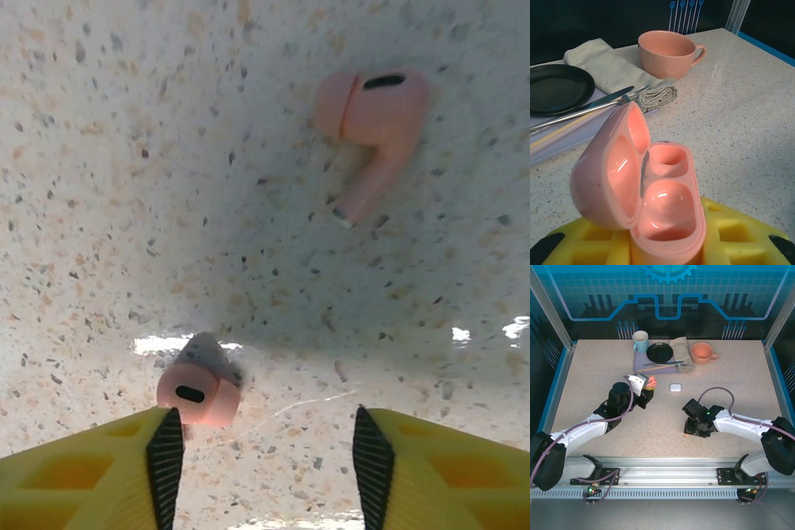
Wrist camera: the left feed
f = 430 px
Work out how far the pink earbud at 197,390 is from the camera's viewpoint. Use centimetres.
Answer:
It's about 11.2 centimetres away.
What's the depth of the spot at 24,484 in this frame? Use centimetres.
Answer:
The spot at 24,484 sits about 6.0 centimetres away.
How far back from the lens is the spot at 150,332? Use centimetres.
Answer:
Estimated at 11.9 centimetres.
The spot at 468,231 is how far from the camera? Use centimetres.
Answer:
Approximately 9.6 centimetres.
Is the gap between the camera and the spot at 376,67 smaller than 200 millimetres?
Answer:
yes
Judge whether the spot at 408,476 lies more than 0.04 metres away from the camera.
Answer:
yes
